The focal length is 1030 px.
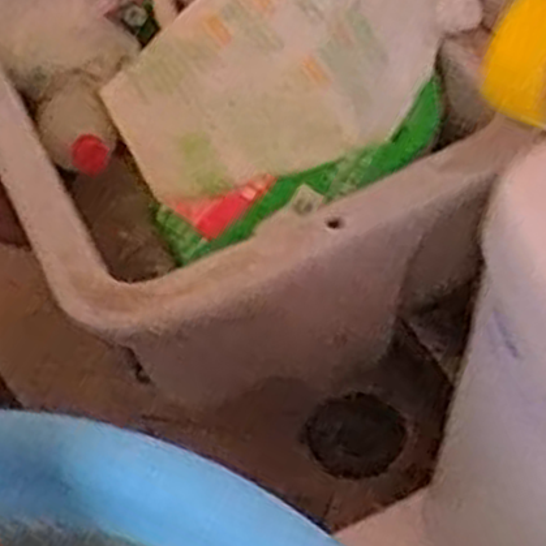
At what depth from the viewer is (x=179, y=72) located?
2.740 ft

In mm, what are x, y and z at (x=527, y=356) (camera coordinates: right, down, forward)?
(103, 33, 430)

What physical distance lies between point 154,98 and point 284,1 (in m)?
0.135

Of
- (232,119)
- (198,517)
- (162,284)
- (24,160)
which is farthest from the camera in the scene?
(232,119)

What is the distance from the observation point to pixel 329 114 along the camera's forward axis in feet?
2.583

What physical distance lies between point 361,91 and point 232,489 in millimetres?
435

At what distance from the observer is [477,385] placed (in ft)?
1.596

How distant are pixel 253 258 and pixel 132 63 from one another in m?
0.286

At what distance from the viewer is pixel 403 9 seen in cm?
74.3

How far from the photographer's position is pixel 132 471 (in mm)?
407

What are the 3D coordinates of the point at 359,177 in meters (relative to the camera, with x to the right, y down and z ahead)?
(0.060, -0.066, 0.715)

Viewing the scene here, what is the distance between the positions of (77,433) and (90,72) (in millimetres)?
476

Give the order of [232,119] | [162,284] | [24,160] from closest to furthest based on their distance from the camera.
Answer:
[162,284]
[24,160]
[232,119]

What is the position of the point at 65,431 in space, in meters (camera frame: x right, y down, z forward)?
(-0.082, 0.062, 0.415)

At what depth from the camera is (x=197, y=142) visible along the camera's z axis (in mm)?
791

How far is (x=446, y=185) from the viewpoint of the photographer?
2.047 feet

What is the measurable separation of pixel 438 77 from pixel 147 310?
271 mm

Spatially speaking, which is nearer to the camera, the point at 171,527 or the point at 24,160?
the point at 171,527

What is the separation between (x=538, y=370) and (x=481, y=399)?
6.9 centimetres

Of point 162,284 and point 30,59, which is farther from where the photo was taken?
point 30,59

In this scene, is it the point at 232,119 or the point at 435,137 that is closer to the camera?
the point at 435,137

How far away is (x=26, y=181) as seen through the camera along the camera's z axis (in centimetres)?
68.8

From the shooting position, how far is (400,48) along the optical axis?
2.422 feet
